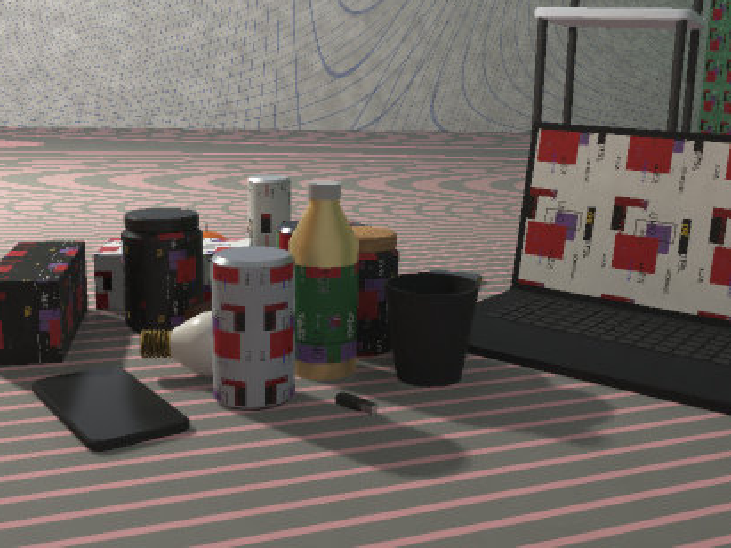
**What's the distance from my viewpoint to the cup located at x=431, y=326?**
29.1 in

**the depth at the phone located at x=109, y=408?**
27.1 in

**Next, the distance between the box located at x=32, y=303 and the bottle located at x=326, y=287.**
10.3 in

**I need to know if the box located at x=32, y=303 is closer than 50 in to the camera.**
Yes

